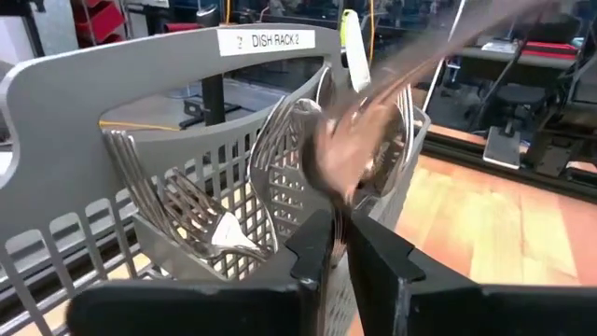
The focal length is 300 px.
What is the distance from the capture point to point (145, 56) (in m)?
0.12

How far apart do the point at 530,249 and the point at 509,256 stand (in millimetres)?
32

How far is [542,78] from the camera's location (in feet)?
2.15

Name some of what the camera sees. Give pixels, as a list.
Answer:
- blurred spoon (349,153)
- handle (466,42)
- caddy (187,177)

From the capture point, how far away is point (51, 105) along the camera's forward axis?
9.4 centimetres

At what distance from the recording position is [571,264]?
0.31 m

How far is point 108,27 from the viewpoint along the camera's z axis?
126.85 inches

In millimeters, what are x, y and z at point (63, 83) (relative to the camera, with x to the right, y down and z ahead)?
(-75, -28, 95)

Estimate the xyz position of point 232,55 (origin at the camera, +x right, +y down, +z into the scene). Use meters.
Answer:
(-0.035, -0.060, 0.156)

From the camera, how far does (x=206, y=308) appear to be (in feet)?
0.12

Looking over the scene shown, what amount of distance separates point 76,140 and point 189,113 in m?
3.00

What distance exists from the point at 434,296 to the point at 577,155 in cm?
55.5

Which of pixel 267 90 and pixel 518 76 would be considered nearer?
pixel 518 76

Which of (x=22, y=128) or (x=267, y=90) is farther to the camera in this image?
(x=267, y=90)

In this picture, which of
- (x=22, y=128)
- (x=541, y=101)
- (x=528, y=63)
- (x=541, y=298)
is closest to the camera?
(x=541, y=298)

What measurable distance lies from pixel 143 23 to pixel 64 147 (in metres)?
4.33

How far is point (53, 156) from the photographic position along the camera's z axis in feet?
0.32

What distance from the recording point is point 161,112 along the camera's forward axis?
294.9cm
